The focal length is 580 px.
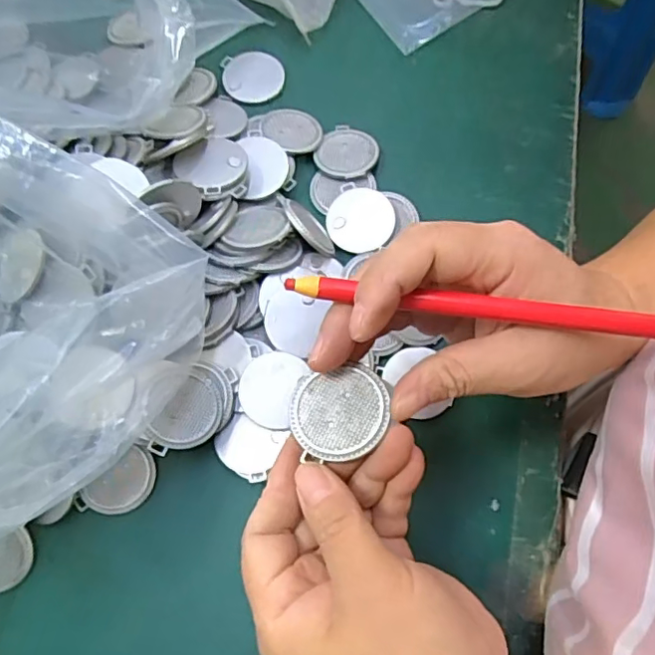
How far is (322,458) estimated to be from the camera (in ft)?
0.735

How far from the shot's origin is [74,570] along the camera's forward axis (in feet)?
0.949

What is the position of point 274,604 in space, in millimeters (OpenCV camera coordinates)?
(-18, 97, 196)

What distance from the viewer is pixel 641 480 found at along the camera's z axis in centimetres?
20.9

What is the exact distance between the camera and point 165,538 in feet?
0.979

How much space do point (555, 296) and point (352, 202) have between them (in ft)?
0.557

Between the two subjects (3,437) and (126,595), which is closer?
(3,437)

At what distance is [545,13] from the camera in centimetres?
42.2

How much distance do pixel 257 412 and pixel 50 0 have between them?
318mm

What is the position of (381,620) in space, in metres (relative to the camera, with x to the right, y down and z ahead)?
(0.017, 0.092, 0.175)

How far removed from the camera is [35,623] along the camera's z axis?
0.279m

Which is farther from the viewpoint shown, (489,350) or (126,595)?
(126,595)

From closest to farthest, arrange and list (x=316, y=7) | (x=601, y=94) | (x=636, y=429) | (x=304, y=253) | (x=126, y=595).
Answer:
(x=636, y=429)
(x=126, y=595)
(x=304, y=253)
(x=316, y=7)
(x=601, y=94)

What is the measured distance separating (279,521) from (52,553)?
0.152 m

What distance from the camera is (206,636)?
0.282m

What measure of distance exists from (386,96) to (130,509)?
0.997 ft

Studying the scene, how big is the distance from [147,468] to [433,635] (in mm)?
182

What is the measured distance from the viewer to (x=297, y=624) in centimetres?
18.9

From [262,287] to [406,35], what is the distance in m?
0.226

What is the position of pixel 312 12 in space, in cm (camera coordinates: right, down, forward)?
(-1.0, -21.2, 40.8)

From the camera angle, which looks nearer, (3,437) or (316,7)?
(3,437)

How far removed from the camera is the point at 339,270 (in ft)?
1.122

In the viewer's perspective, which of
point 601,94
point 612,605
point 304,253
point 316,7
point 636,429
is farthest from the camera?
point 601,94
